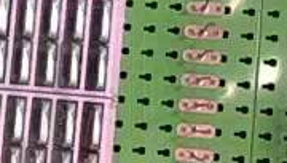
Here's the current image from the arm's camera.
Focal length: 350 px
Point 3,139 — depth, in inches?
21.3 in
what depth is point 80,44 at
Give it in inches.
22.0 in
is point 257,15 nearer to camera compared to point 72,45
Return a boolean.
false
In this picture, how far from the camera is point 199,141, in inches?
27.3 in
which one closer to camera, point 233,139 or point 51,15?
point 51,15
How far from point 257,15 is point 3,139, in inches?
21.3 in
